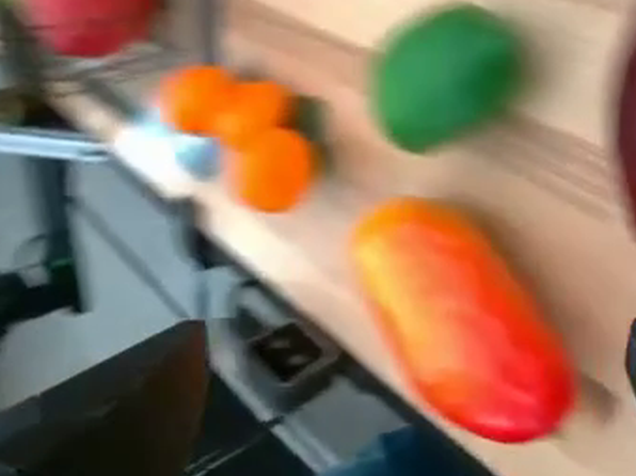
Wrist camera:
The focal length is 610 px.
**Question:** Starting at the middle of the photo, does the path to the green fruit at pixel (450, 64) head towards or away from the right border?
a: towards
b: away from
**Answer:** a: towards

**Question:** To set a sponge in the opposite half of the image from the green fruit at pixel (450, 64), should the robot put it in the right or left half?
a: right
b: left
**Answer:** b: left

